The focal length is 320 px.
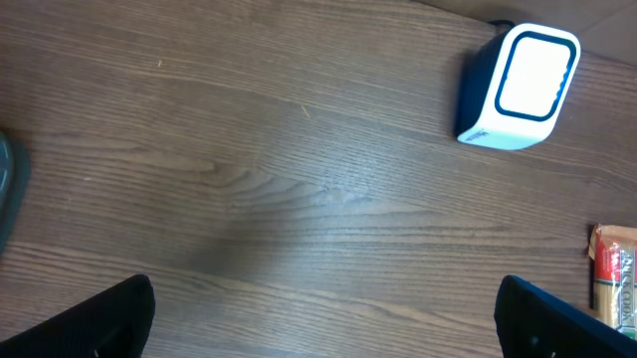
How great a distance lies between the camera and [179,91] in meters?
0.366

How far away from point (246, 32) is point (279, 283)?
0.296 m

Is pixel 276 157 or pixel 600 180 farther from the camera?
pixel 600 180

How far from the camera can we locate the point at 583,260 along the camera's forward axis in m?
0.424

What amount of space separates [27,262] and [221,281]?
0.202m

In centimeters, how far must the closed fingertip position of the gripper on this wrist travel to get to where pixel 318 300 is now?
30.0

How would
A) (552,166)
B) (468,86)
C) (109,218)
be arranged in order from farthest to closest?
(552,166)
(468,86)
(109,218)

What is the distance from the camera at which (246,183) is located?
1.217 ft

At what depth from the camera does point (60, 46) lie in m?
0.352

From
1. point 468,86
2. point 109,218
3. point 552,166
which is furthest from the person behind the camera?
point 552,166

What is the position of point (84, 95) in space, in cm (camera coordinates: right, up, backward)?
(-26.0, 9.3, -35.3)

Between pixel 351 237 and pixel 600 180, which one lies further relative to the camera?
pixel 600 180

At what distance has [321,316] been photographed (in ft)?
1.231

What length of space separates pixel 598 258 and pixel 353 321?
325mm

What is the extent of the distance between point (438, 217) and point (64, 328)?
1.276ft

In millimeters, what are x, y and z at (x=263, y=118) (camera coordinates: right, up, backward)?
(-66, 71, -377)

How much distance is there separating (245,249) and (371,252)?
148 millimetres

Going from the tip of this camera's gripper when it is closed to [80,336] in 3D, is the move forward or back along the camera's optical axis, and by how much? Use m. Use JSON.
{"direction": "back", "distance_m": 0.026}

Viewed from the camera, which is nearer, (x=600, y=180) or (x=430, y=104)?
(x=430, y=104)

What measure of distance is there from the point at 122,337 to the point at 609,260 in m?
0.526

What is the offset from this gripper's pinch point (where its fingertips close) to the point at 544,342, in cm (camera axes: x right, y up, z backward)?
(5.0, -0.1, 2.6)

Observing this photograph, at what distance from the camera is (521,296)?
0.076 meters

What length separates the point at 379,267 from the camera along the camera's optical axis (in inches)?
15.23

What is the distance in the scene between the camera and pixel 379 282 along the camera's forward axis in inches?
15.20

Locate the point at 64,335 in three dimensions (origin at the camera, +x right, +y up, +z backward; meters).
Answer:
(-0.052, -0.032, -0.066)

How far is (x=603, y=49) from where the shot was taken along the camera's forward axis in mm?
425

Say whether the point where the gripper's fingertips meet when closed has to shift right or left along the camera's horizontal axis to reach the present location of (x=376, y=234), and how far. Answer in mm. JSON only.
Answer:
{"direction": "right", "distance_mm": 69}
